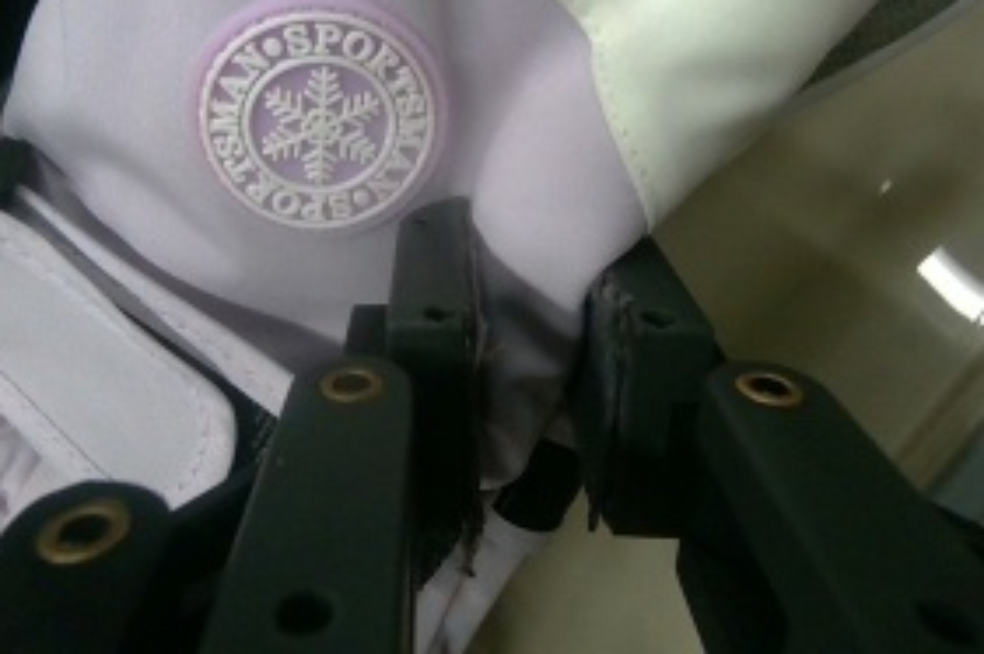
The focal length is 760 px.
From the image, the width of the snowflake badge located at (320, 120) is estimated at 2.8 centimeters.
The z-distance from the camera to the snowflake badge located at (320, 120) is 9.2 centimeters.
